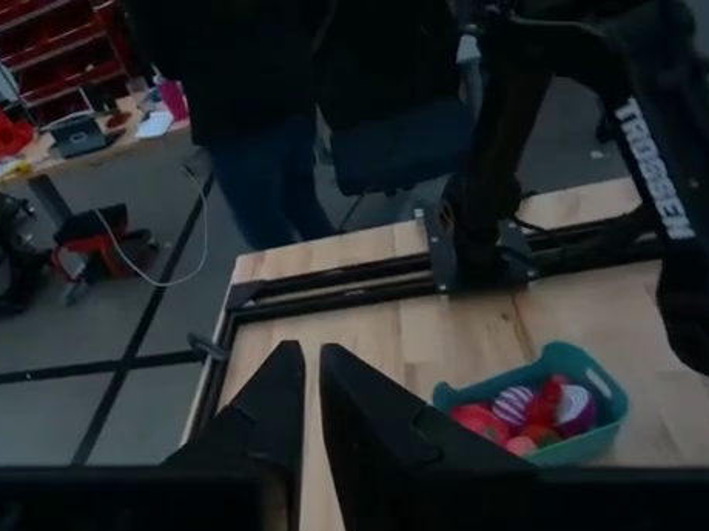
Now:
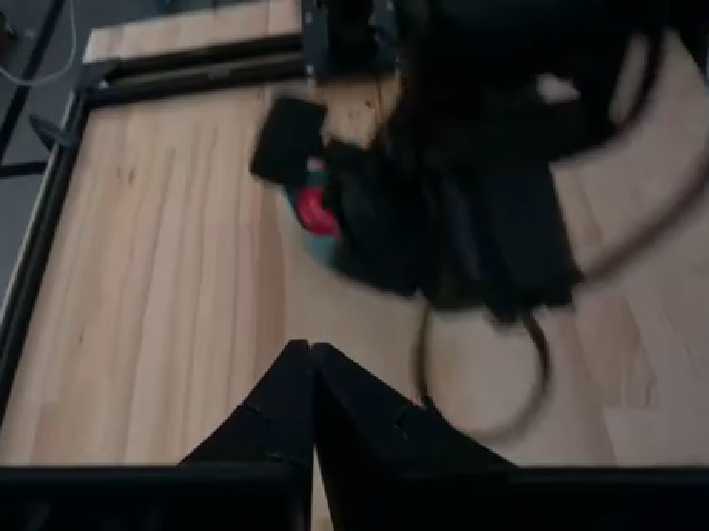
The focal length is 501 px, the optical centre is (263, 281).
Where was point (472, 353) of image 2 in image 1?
out of view
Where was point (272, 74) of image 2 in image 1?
[405, 292]
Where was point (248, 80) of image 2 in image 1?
[383, 298]
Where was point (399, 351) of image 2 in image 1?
out of view
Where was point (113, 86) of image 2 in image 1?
[258, 305]
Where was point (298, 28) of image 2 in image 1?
[424, 247]
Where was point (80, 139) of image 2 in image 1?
[230, 352]
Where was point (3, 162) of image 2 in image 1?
[138, 354]
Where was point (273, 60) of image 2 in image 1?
[404, 278]
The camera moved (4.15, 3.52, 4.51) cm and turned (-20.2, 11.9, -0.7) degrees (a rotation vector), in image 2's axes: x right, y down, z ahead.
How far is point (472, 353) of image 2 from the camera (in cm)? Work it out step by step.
Same point in image 1: out of view, so can't triangulate
Depth by eye: about 42.7 cm
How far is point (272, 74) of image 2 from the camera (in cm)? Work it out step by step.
Same point in image 1: (405, 292)
Lens distortion: small
Corrected for the turn = (405, 292) rotated by (20.2, -11.9, 0.7) degrees = (302, 113)
Disparity in y = 113 - 74 = 39 px
Pixels from centre = 113 - 281 = -168 px
Depth = (focal length * move down - pixels from centre * move ahead) / disparity = (501 * 3.52 - (-168) * 4.51) / 39 = (1763.52 - (-757.68)) / 39 = 2521.2 / 39 = 64.6 cm
